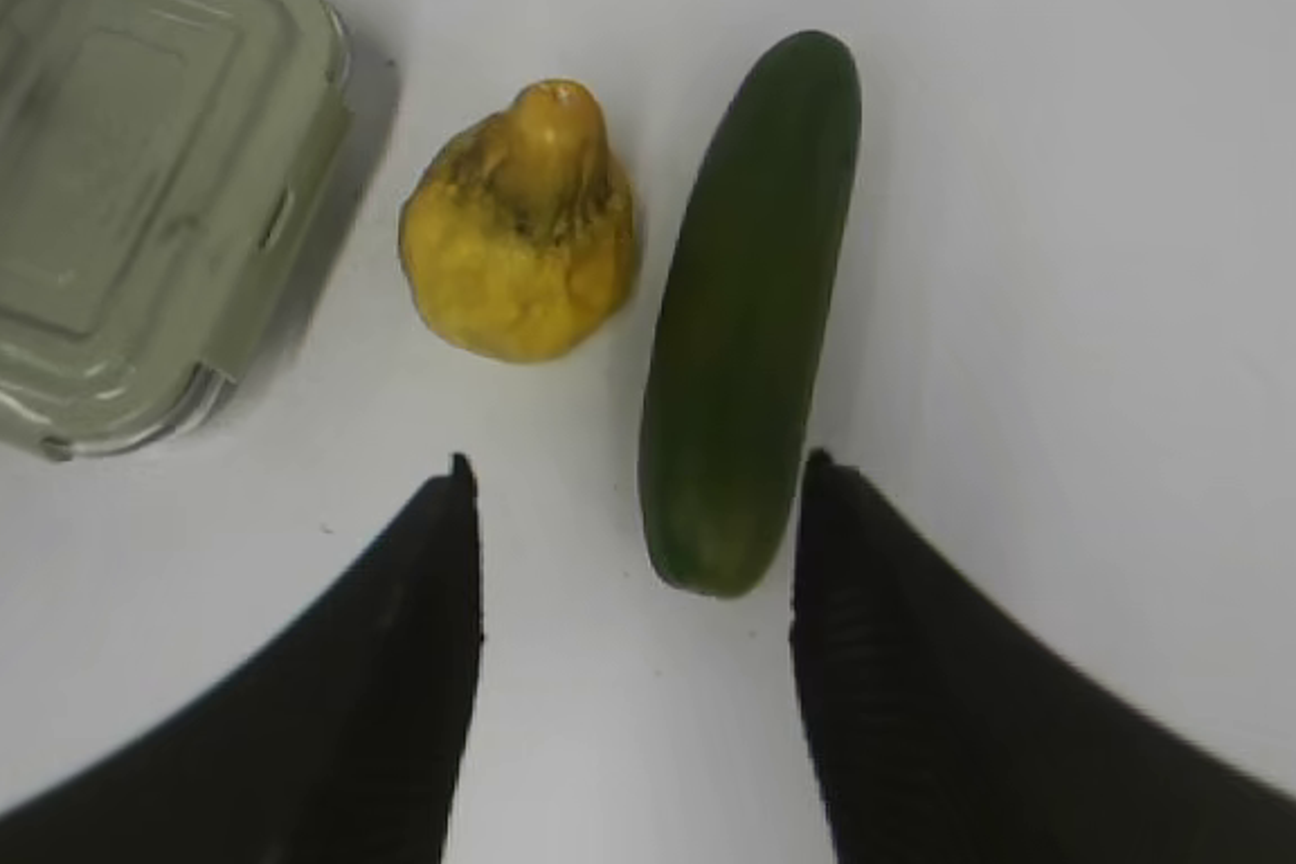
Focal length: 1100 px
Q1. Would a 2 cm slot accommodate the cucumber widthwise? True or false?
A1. False

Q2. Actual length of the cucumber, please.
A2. 17.4 cm

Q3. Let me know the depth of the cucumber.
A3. 31.4 cm

